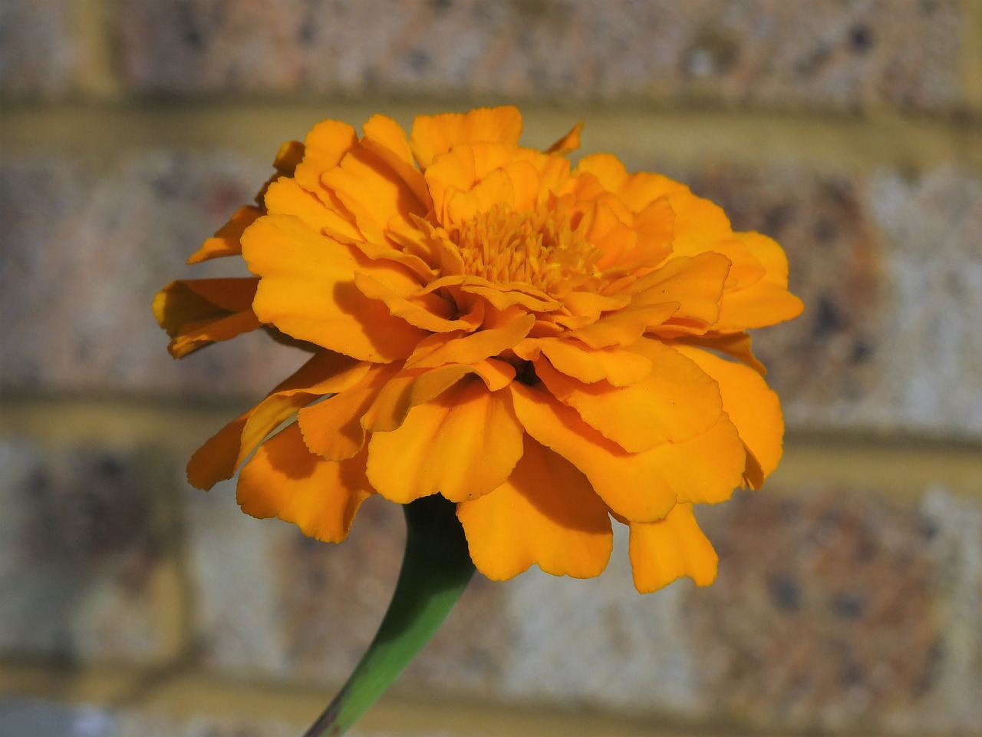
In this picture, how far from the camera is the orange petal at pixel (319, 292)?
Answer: 130 mm.
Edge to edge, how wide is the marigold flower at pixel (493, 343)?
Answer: 61 mm.
